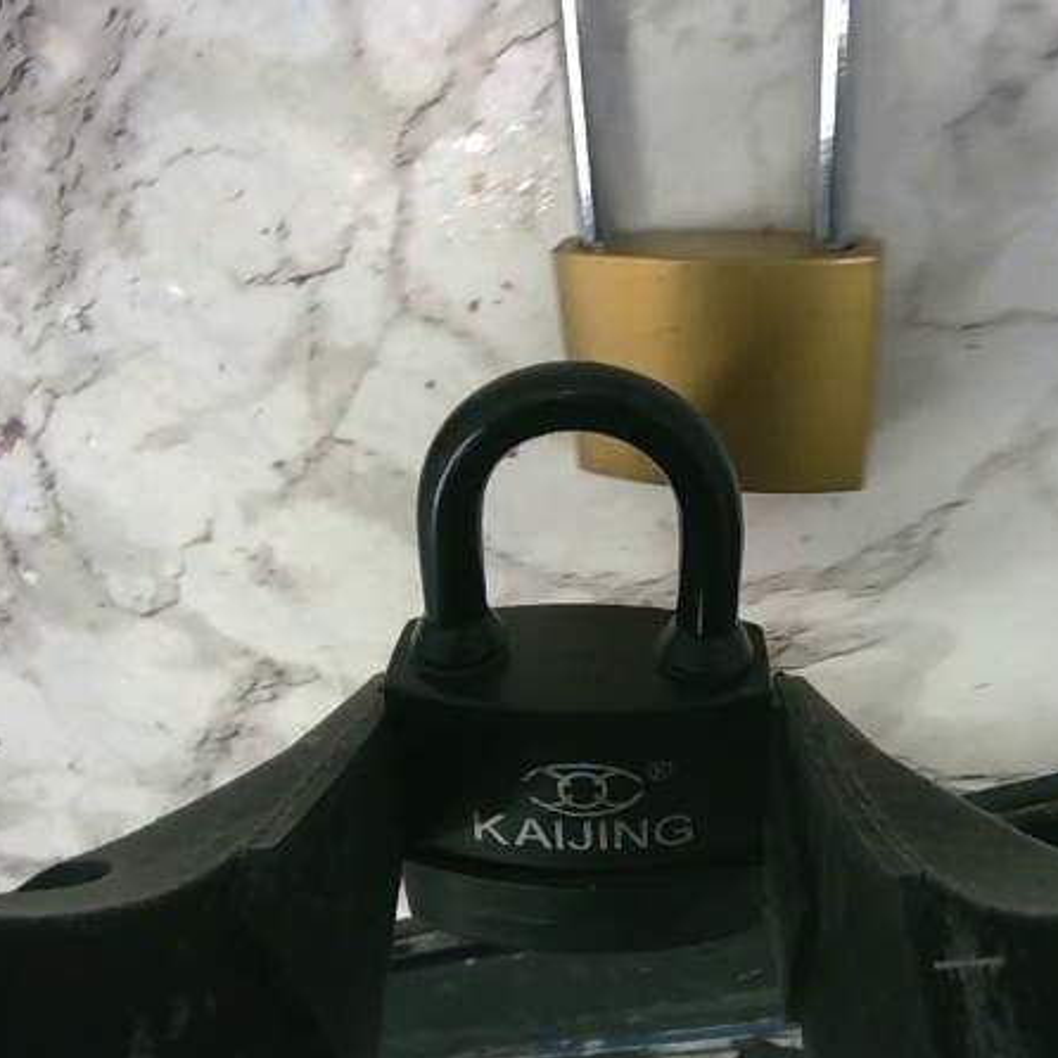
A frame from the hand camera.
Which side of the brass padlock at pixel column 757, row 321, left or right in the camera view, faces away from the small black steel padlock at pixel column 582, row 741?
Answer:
Right.
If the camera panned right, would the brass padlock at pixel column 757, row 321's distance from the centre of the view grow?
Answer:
No.
